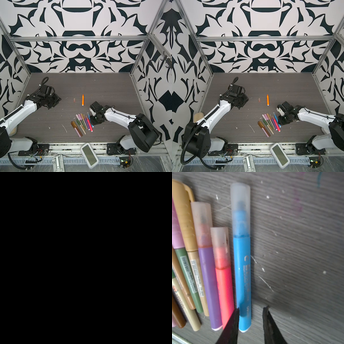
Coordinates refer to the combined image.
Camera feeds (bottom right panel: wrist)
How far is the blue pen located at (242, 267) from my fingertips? approx 43 mm
